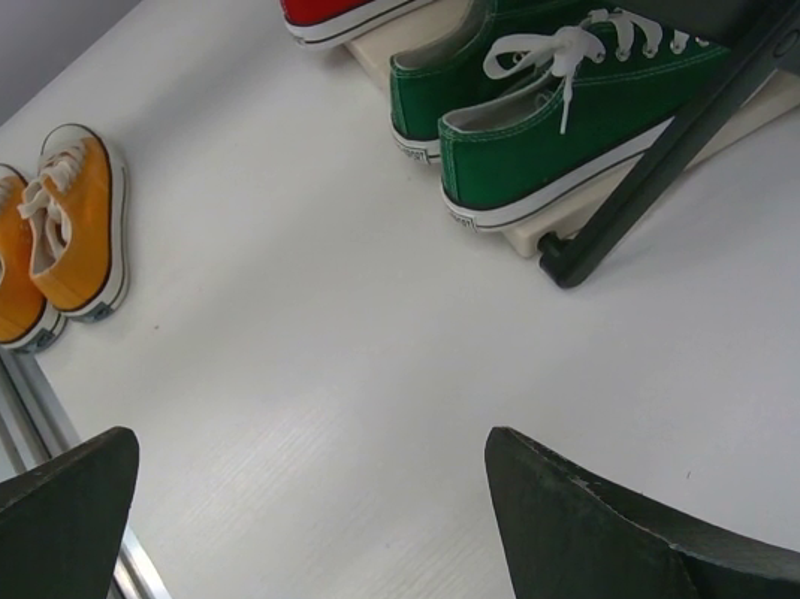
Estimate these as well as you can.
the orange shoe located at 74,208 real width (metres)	0.079
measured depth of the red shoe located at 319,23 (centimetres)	50.7
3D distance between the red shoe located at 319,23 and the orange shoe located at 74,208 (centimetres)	27.0
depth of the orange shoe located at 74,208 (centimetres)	51.5
